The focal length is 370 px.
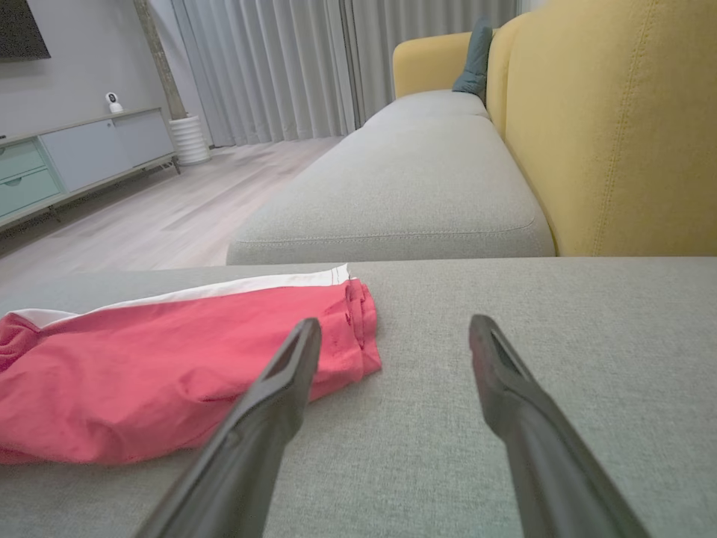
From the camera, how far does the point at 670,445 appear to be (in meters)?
0.16

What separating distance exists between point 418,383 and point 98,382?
19.9cm

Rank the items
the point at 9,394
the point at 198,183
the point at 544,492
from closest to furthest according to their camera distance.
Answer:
the point at 544,492 < the point at 9,394 < the point at 198,183

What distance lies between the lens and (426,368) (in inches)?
9.29

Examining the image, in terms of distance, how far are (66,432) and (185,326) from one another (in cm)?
10.6

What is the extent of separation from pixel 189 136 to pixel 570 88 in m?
3.37

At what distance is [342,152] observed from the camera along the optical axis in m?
1.04

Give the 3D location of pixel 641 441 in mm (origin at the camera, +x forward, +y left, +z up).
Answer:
(167, -145, -88)

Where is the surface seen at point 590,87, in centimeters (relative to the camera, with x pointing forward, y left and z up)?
(44.7, -28.9, 22.7)

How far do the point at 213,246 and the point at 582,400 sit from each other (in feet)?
5.19

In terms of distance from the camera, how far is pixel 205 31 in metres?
3.65

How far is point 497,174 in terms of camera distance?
2.323 feet

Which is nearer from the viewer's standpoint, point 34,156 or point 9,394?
point 9,394

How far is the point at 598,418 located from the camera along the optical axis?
0.599 feet

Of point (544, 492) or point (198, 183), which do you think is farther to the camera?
point (198, 183)

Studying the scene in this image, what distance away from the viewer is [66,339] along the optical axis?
0.28 meters

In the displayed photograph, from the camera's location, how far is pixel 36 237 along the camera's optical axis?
2.13m

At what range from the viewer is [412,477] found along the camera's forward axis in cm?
17.3

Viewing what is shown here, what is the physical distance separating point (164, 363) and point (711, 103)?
1.818ft

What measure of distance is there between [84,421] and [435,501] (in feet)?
0.65

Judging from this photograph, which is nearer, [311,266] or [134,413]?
[134,413]

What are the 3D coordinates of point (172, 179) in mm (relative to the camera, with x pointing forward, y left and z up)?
(2929, 1395, 666)

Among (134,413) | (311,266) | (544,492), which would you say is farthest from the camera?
(311,266)
